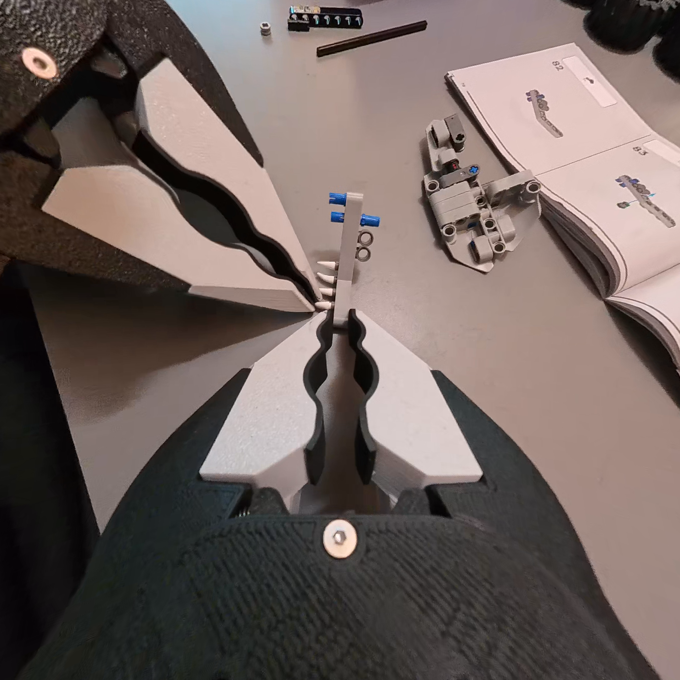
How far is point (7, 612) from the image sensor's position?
0.119 meters

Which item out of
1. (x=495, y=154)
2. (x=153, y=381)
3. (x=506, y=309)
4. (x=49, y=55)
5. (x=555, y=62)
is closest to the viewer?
(x=49, y=55)

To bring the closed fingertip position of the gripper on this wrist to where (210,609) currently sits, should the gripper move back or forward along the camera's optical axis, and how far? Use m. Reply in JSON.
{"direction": "back", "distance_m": 0.111}

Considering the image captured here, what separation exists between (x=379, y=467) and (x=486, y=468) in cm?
2.5

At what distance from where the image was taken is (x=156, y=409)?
136 mm

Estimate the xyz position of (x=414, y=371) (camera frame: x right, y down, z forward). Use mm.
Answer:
(24, 10, 93)

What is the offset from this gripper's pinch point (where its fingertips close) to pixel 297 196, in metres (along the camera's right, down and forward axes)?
(-0.026, -0.074, 0.023)

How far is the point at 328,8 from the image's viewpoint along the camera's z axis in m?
0.213

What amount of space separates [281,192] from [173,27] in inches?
3.42

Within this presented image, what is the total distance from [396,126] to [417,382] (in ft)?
0.638

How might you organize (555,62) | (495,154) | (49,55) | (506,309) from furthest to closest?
(555,62), (495,154), (506,309), (49,55)

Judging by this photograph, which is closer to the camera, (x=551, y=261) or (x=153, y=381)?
(x=153, y=381)

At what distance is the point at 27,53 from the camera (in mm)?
69

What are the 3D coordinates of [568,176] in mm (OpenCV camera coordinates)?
(150, -107, 188)

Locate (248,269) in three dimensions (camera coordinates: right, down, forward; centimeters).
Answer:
(-3.7, -2.9, 11.6)

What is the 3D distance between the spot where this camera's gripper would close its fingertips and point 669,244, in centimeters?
20.1

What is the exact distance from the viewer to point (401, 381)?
0.294ft

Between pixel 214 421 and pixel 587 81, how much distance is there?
0.350 m

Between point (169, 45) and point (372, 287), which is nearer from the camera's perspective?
point (169, 45)

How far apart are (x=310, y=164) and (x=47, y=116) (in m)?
0.130

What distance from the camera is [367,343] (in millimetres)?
106

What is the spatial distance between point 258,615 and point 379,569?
0.019m

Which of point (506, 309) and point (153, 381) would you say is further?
point (506, 309)

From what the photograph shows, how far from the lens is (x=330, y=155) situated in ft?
0.610

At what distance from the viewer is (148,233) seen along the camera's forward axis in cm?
9.3

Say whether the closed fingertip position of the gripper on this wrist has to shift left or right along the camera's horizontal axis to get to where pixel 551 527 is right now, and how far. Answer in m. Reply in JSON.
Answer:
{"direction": "right", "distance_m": 0.041}

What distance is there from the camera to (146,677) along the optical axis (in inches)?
1.44
